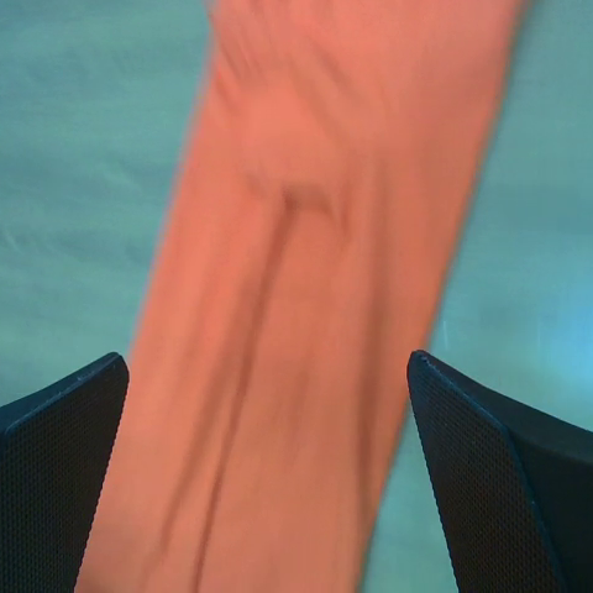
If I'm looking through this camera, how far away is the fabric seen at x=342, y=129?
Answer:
0.330 m.
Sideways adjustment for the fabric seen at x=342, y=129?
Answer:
Right 0.048 m.
